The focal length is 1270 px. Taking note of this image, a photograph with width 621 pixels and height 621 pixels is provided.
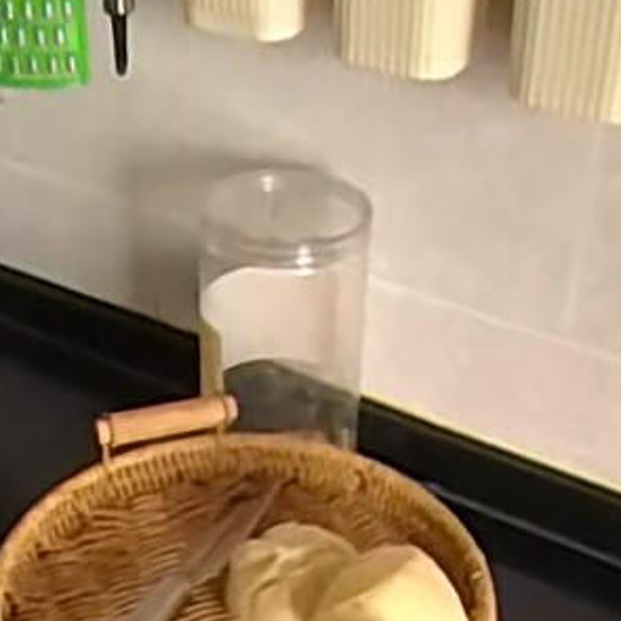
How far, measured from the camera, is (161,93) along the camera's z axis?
2.731ft

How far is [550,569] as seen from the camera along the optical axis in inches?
31.15

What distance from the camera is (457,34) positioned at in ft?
2.103

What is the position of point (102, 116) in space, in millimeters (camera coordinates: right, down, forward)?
(-144, -133, 867)

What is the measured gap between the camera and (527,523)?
79.8 cm

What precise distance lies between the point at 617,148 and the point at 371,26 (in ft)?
0.467

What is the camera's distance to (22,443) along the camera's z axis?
1005 mm

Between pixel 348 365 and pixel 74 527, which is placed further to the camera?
pixel 348 365

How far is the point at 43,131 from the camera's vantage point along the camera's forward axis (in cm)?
90.9

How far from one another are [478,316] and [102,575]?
0.277 m

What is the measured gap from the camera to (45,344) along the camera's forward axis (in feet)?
3.164

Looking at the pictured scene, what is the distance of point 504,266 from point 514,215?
0.035 meters

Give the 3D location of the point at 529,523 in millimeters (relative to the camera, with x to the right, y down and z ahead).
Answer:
(136, 133, 796)

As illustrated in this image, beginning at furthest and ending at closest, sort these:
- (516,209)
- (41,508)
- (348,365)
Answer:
1. (348,365)
2. (516,209)
3. (41,508)

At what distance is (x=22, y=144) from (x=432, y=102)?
0.362m

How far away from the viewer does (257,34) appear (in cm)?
68.2

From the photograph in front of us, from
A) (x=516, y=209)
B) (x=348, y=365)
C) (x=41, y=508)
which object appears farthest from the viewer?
(x=348, y=365)

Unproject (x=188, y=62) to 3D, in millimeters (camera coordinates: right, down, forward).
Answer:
(-79, -161, 817)

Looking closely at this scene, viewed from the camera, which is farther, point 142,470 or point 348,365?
point 348,365

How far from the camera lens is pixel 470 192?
720mm

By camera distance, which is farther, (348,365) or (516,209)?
(348,365)

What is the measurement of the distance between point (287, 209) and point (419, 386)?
0.152m

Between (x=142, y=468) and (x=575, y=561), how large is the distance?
283 mm
